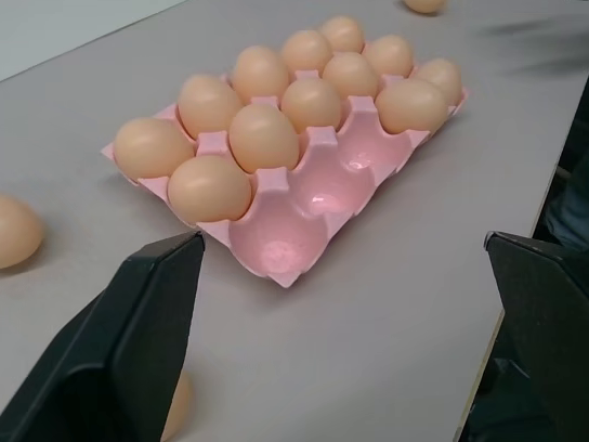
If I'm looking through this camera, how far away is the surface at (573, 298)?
0.071 m
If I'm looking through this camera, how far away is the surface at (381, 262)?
0.234 m
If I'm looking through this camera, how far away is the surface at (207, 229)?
0.208 m
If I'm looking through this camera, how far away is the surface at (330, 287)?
0.222 m
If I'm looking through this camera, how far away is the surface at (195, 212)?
0.209 m
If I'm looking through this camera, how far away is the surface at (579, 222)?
1.119 m
